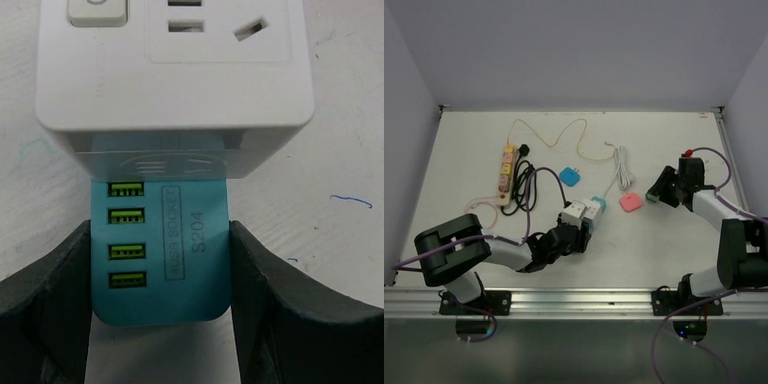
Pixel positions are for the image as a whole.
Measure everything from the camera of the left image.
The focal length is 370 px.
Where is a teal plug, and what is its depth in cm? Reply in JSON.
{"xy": [163, 217], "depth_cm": 12.8}
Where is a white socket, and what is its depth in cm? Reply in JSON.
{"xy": [172, 41], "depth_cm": 7.8}
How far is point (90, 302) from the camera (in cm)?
12.2
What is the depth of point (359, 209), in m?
0.18
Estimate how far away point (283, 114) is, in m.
0.08
